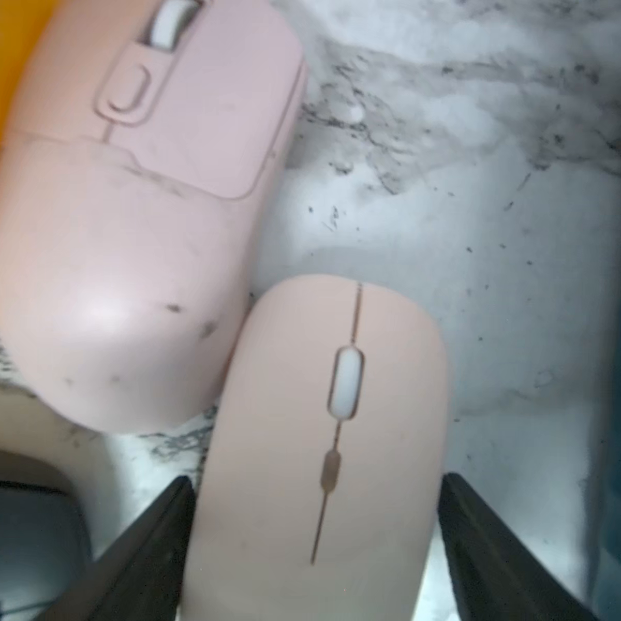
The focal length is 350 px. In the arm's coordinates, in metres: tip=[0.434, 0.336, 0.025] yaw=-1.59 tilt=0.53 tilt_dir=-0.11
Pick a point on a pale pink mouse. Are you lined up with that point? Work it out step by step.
Pale pink mouse: pixel (322, 430)
Spot straight below the gripper: (325, 502)
Gap right in the picture ~ -0.001 m
Gap up in the picture ~ 0.024 m
Picture right, in the arm's axes = (cos(yaw), sin(yaw)) = (cos(-1.59), sin(-1.59)) = (-0.019, -1.000)
Picture up, in the arm's axes = (-sin(yaw), cos(yaw)) = (1.000, -0.019)
Move = gap right * picture right + gap up * picture up = -0.001 * (-0.019, -1.000) + 0.024 * (1.000, -0.019) = (0.024, 0.001) m
Goal = tip + move = (0.434, 0.336) + (0.024, 0.001) = (0.458, 0.337) m
Distance to move = sqrt(0.024**2 + 0.001**2) = 0.024 m
Lined up (within 0.02 m)? 0.024 >= 0.02, so no
